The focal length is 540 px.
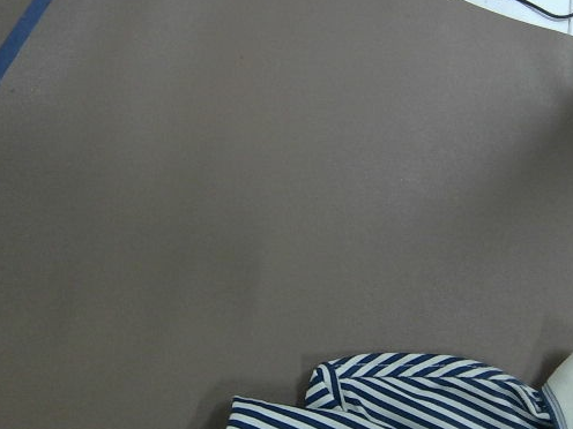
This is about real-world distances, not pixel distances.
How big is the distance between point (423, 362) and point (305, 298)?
6.7 centimetres

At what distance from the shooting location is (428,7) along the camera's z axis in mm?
375

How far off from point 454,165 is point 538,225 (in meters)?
0.06

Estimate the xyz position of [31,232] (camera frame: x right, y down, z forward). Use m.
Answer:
(-0.124, 0.009, 0.255)

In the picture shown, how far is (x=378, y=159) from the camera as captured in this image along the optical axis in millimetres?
319

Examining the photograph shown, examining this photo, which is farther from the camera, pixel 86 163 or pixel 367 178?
pixel 367 178

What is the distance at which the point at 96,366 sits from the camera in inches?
9.50

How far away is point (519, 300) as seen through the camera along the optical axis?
0.31m

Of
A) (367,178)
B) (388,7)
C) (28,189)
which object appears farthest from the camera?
(388,7)

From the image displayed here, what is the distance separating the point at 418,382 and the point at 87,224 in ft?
0.60

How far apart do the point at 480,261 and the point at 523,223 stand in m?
0.04

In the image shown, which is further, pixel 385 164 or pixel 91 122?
pixel 385 164

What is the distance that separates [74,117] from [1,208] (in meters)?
0.06

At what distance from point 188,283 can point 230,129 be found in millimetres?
92

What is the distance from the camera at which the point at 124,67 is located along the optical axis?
0.985 feet

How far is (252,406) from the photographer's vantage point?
243 millimetres

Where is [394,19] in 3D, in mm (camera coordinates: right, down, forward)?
(73, -132, 364)

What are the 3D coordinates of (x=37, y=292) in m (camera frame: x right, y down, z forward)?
(-0.116, 0.037, 0.246)

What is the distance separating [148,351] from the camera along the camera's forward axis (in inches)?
9.82

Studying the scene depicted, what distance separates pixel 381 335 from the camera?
0.28 metres

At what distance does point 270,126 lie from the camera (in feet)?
1.02

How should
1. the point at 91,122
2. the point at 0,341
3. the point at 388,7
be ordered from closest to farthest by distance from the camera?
the point at 0,341 < the point at 91,122 < the point at 388,7
